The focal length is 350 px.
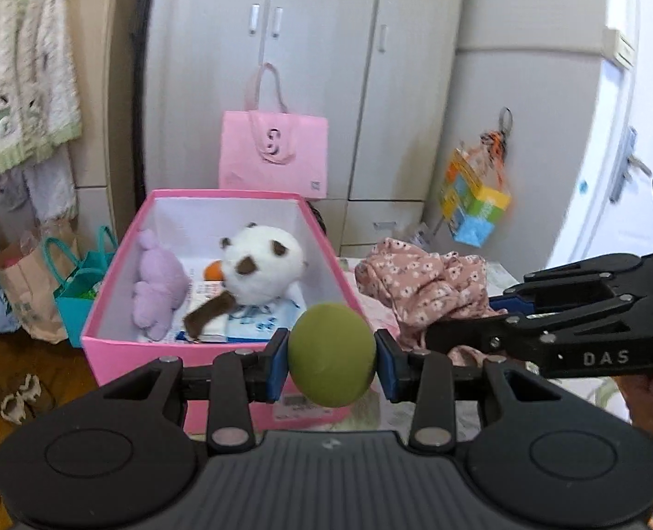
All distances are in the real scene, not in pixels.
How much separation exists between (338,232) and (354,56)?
650mm

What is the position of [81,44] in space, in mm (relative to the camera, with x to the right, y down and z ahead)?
(-801, -709, 733)

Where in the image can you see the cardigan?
[11,73]

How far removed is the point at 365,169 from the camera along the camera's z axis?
1.205m

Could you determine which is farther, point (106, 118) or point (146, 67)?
point (106, 118)

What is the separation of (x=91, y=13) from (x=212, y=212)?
0.984m

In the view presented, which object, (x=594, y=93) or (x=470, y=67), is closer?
(x=594, y=93)

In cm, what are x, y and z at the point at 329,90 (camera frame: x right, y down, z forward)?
(0.9, -56.1, 101.5)

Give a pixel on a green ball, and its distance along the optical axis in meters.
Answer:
(331, 354), 0.127 meters

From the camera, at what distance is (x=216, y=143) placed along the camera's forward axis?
0.991 meters

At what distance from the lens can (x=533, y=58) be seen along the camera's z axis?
0.739 m

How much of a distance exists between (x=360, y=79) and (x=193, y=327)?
3.311ft

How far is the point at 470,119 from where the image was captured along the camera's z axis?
3.523ft

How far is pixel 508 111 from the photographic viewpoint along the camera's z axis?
88.3 cm

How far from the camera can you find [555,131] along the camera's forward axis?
2.356ft

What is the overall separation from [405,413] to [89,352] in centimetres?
27.5

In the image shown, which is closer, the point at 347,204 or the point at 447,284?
the point at 447,284

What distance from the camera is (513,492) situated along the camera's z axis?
0.135 ft

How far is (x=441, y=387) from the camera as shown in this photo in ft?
0.273
